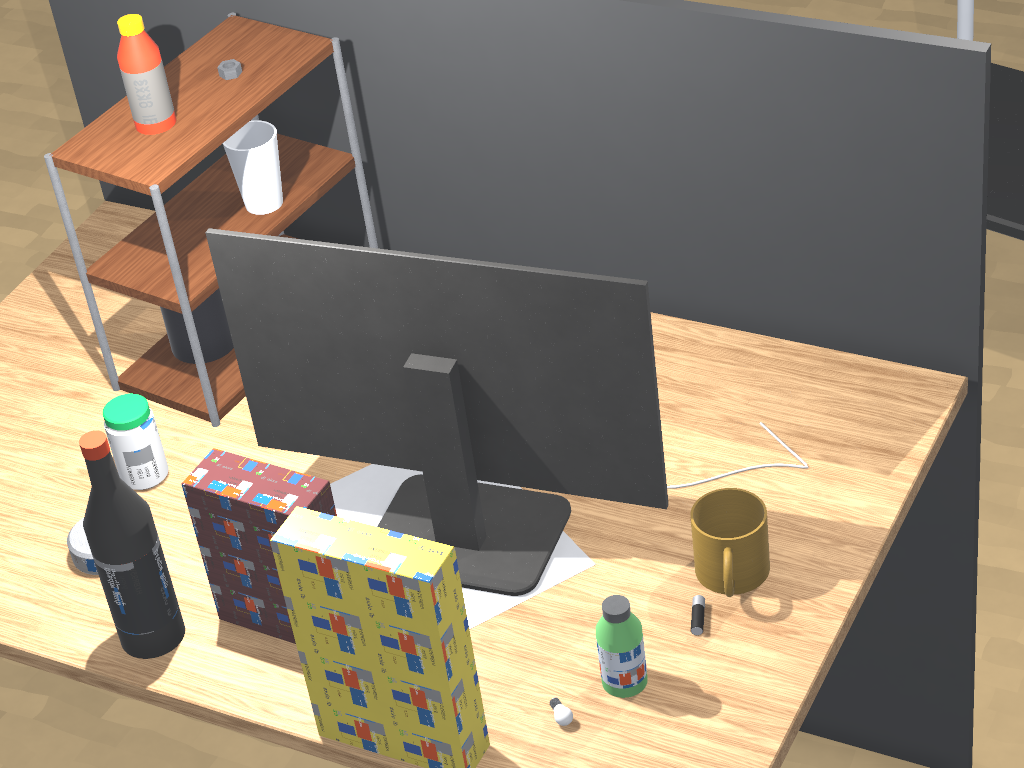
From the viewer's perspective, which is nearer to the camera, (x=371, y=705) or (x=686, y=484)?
(x=371, y=705)

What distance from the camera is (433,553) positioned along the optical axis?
217.2cm

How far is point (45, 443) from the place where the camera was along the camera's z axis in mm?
2850

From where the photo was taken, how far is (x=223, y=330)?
2.908m

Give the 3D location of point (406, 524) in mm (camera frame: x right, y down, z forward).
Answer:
(-127, 169, 2634)

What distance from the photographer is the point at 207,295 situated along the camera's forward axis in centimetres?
275.2

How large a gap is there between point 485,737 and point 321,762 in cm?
110.5

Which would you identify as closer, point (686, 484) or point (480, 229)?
point (686, 484)

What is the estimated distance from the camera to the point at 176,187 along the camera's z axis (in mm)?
3210

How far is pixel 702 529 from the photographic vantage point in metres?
2.525

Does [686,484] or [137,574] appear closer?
[137,574]

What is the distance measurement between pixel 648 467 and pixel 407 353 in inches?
11.71

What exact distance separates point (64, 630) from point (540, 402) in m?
0.634

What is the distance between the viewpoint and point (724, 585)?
2.439 m

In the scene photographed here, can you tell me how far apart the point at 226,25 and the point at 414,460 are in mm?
702

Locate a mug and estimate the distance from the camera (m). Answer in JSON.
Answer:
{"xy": [730, 541], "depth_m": 2.443}

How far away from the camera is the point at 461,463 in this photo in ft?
8.198

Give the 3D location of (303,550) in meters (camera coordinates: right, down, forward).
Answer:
(-0.209, 0.167, 2.201)
